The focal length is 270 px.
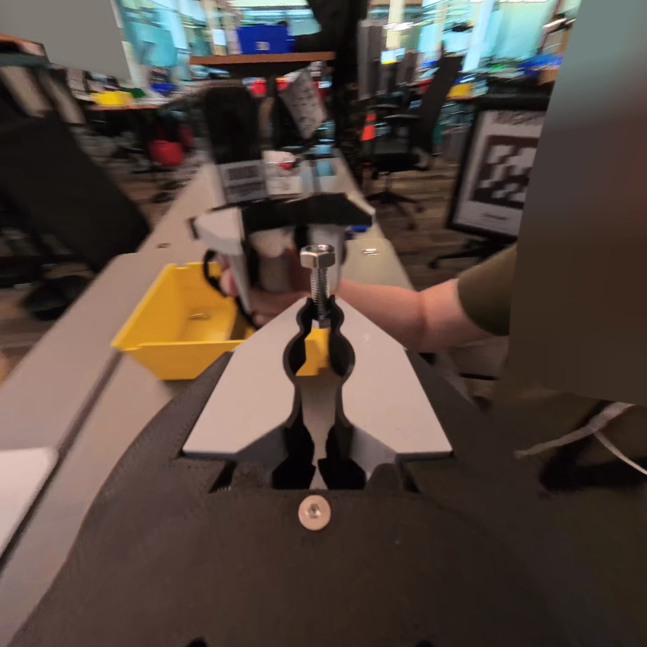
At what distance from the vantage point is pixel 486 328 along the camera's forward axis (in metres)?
0.359

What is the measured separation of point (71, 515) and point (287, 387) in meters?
0.425

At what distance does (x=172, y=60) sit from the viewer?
422.8 cm

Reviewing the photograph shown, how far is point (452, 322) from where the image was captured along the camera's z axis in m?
0.382

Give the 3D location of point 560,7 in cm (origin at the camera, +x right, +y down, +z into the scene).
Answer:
(381.3, -507.5, 436.6)

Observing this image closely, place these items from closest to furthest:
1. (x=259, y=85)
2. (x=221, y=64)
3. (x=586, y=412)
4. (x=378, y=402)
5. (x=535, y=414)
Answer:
(x=378, y=402)
(x=586, y=412)
(x=535, y=414)
(x=221, y=64)
(x=259, y=85)

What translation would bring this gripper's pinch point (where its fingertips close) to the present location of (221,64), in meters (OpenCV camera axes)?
(-0.516, -1.304, 1.229)

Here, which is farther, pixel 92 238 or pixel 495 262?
pixel 92 238

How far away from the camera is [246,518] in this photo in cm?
4.9

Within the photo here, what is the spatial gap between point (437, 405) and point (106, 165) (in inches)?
212.25

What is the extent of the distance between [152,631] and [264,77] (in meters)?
2.078

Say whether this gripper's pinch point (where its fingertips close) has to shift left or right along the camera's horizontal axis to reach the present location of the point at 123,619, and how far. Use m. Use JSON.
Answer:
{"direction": "left", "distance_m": 0.028}

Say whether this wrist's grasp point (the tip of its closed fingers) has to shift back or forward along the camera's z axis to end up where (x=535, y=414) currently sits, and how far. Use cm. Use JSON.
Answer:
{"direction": "forward", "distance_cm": 14.8}

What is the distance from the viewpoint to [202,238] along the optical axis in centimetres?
15.3

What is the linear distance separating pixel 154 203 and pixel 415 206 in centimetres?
274.1

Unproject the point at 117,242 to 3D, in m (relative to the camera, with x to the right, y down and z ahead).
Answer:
(-0.701, -0.276, 0.922)

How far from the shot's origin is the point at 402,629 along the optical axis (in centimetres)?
3.8

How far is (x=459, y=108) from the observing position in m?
4.053

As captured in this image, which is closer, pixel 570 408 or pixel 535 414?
pixel 570 408

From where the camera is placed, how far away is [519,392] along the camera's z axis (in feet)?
1.056

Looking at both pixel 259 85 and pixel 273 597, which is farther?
pixel 259 85

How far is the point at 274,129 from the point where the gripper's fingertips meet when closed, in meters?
1.932

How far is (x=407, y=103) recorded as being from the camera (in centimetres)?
377.4

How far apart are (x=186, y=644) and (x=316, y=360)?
1.238 feet

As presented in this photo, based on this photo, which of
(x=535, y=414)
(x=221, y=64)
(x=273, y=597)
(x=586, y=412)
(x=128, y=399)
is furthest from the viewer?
(x=221, y=64)

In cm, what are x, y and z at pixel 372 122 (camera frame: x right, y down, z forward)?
(38.9, -158.0, 213.7)

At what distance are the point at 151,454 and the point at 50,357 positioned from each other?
62.7 cm
